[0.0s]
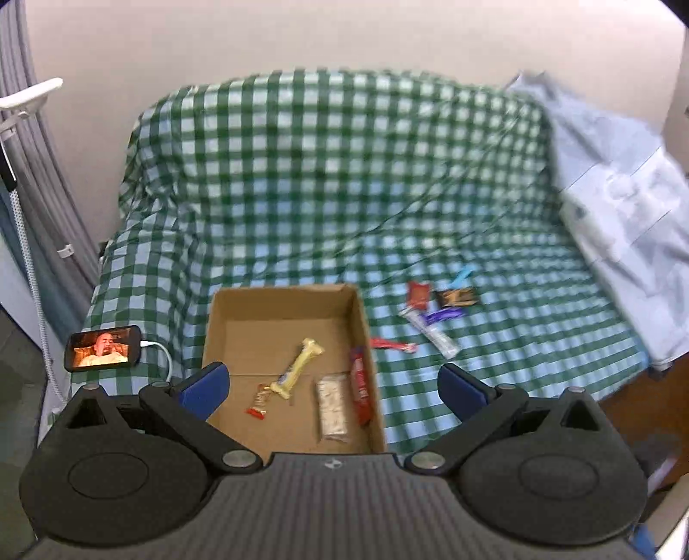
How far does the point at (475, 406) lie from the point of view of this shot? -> 4.0 inches
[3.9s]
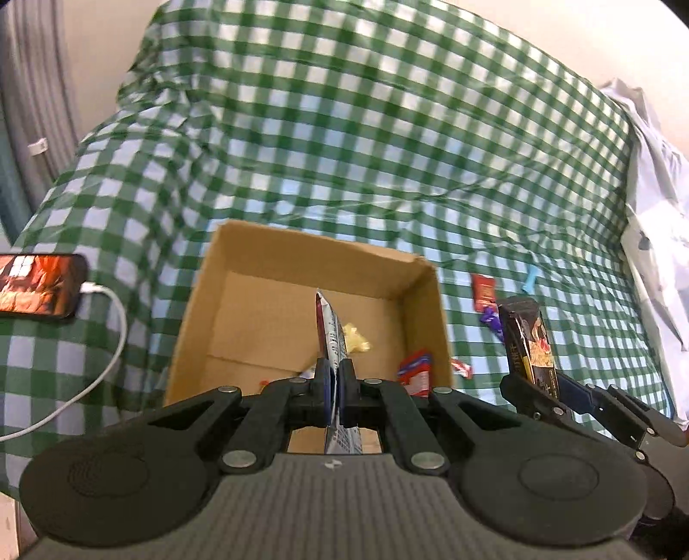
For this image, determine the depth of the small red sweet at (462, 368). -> 18.5 inches
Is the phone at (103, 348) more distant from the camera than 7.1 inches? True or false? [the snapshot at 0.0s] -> true
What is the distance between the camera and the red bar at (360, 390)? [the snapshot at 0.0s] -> 20.7 inches
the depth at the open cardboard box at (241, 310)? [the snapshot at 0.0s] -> 25.6 inches
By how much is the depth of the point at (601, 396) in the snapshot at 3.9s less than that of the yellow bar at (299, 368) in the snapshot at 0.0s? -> 16.5 inches
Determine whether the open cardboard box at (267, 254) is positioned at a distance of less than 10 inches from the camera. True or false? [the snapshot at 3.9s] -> false
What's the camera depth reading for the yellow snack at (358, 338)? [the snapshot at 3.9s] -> 16.7 inches
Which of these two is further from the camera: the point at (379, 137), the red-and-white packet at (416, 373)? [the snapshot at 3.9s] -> the point at (379, 137)
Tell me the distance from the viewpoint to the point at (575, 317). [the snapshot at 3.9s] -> 23.3 inches
